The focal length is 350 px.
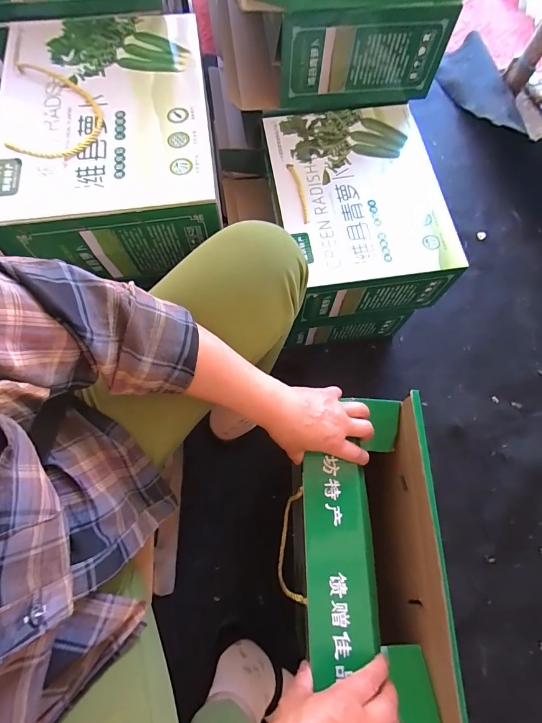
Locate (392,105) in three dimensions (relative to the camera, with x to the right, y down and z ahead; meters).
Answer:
(0.224, -0.474, 0.645)

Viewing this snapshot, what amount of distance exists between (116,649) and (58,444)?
0.202 metres

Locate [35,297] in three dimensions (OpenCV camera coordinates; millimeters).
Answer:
(-158, -43, 235)

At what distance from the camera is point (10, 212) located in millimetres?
388

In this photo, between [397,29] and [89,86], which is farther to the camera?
[397,29]

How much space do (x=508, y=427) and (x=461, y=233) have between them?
480mm

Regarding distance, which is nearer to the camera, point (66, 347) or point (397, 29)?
point (66, 347)

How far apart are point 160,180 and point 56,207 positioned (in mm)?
119

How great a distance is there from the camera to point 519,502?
2.161 feet

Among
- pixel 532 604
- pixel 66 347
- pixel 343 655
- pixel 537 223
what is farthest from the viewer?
pixel 537 223

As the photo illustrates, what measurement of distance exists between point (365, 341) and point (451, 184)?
0.527 metres

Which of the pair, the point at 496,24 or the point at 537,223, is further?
the point at 496,24

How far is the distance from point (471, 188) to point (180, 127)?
0.843m

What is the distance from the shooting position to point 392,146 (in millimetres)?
623

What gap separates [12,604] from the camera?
0.678ft

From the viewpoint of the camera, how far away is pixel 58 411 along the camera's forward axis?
34.6cm

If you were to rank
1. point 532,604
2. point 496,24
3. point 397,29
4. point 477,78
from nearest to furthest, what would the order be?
point 397,29
point 532,604
point 477,78
point 496,24

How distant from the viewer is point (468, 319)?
0.797 m

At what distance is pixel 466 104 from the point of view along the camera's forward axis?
3.269 feet

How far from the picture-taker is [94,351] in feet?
0.905

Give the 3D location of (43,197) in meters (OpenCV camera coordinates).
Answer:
(-0.260, -0.188, 0.401)

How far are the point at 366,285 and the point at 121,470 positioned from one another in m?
0.422

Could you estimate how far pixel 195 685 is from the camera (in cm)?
54.7
